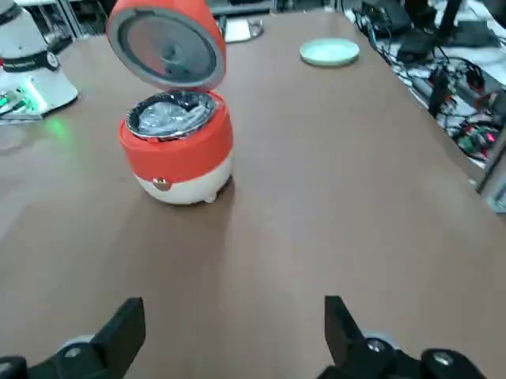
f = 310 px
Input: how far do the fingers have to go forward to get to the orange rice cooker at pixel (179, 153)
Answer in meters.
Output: About 0.292 meters.
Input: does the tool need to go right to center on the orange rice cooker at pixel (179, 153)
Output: No.
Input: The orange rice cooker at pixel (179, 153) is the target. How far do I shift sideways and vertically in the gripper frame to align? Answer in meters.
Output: Left by 0.100 meters, then up by 0.075 meters.
